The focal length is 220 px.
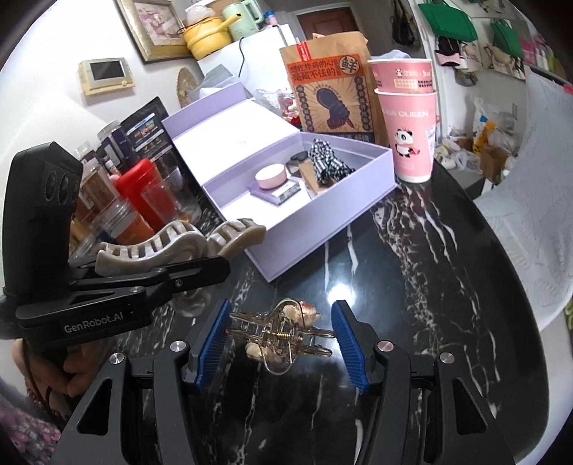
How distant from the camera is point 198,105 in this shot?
1.403 ft

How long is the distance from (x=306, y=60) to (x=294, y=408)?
461mm

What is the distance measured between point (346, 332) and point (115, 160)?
1.638ft

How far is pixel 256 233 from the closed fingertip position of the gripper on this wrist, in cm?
5.7

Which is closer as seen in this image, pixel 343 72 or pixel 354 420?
pixel 354 420

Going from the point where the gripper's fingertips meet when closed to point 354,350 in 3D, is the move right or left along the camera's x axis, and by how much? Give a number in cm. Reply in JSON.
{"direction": "right", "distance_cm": 2.8}

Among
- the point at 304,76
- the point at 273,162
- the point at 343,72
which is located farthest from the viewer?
the point at 273,162

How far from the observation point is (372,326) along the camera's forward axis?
165mm

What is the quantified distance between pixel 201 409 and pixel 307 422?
0.331 feet

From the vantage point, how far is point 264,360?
0.362 ft

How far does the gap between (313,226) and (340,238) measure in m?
0.04

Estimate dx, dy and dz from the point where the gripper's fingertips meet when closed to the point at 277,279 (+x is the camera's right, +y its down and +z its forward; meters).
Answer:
(-0.006, 0.002, 0.108)

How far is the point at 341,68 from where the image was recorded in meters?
0.26

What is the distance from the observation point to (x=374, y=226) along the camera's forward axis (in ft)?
0.79

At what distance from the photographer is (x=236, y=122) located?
1.412ft

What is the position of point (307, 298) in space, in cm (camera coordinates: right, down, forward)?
(2.5, 5.2, 20.8)

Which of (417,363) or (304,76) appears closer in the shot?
(417,363)

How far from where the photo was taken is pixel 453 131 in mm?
1342

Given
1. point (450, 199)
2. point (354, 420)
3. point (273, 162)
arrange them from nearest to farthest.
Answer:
point (354, 420) → point (450, 199) → point (273, 162)

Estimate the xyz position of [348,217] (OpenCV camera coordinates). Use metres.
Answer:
(0.078, -0.032, 0.249)

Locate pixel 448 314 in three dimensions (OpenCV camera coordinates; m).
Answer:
(0.141, 0.060, 0.141)

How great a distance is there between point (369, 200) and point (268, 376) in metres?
0.23

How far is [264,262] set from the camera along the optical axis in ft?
0.72

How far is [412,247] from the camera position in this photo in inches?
7.95

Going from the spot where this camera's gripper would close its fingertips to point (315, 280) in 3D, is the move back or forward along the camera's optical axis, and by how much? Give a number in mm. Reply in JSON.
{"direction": "forward", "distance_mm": 90}

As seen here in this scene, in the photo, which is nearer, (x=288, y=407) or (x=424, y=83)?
(x=288, y=407)

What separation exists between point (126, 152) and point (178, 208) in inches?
7.41
